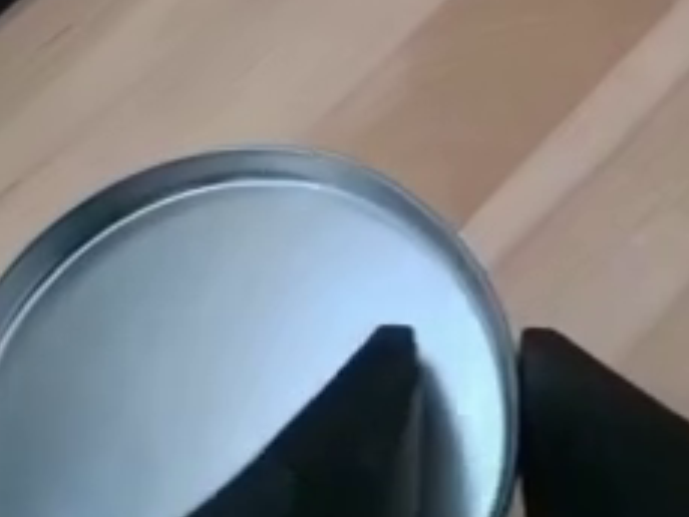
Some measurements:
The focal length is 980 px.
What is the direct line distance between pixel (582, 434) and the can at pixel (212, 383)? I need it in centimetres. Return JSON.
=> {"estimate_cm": 4.3}
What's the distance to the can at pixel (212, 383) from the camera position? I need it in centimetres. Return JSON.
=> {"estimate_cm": 10.7}
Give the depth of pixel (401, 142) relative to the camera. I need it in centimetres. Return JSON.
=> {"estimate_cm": 22.3}
